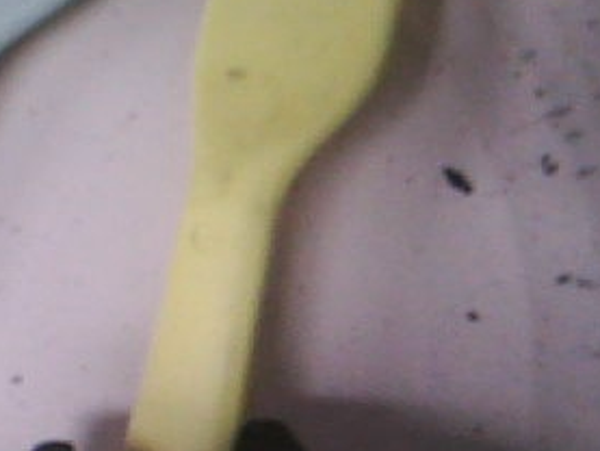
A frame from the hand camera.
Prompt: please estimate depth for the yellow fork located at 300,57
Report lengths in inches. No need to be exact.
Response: 5 inches

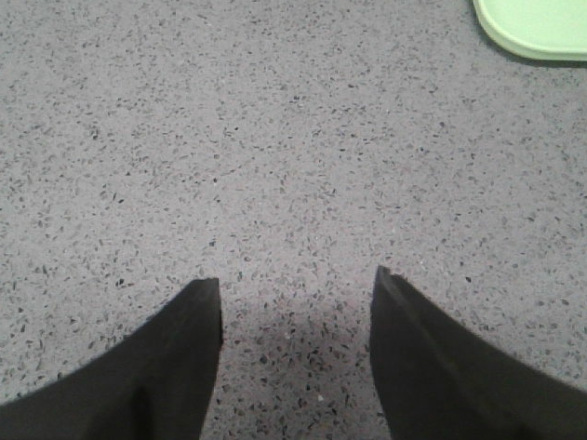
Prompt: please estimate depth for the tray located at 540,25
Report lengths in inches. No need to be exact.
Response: 11 inches

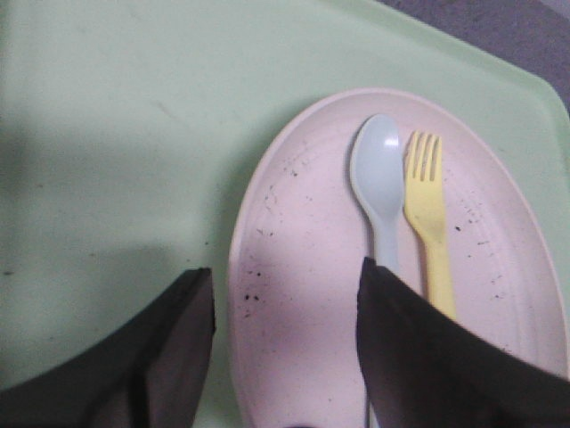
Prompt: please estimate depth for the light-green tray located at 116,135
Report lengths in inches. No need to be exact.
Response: 6 inches

